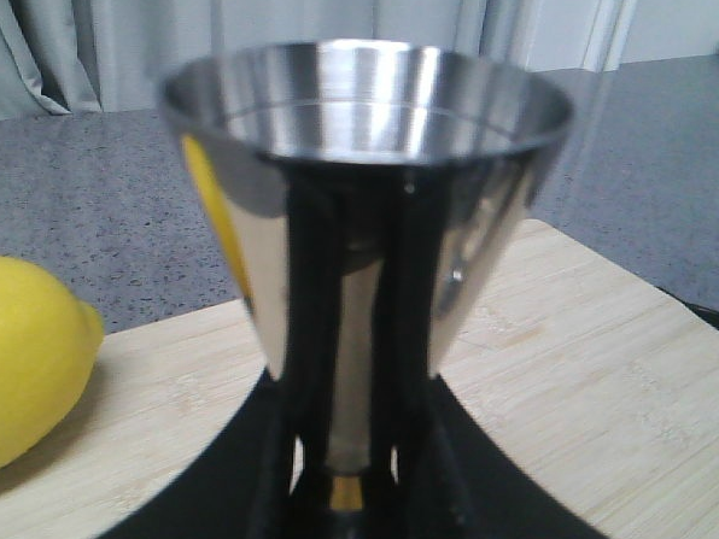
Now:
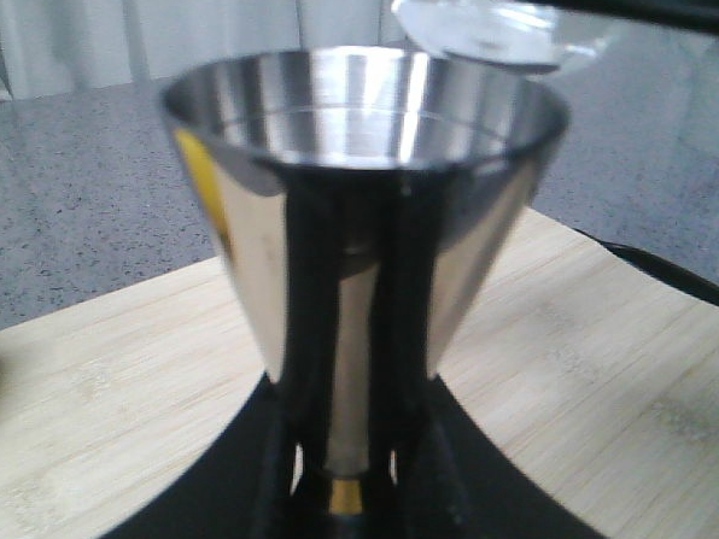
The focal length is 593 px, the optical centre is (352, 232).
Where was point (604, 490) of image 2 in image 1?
out of view
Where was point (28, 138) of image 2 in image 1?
[117, 149]
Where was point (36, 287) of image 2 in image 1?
[127, 296]
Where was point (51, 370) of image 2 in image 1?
[149, 381]
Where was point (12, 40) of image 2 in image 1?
[109, 55]
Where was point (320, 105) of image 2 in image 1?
moved
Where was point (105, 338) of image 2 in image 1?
[198, 353]
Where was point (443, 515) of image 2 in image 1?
on the gripper
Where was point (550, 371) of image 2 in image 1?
[639, 434]
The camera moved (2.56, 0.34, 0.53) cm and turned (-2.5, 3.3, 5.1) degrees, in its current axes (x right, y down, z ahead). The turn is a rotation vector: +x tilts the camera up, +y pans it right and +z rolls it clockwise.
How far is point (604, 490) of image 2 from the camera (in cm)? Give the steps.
Same point in image 1: out of view, so can't triangulate
Estimated depth ~ 19.5 cm
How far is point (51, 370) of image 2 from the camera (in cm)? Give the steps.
Same point in image 1: (149, 381)
Lens distortion: small
Without the rotation = (149, 381) rotated by (2.5, -3.3, -5.1) degrees = (126, 376)
Shift in x = 126 - 51 = 75 px
Pixels from centre = 126 - 352 = -226 px
Depth = (focal length * move right - pixels from centre * move ahead) / shift = (593 * 2.56 - (-226) * 0.53) / 75 = (1518.08 - (-119.78)) / 75 = 1637.86 / 75 = 21.8 cm
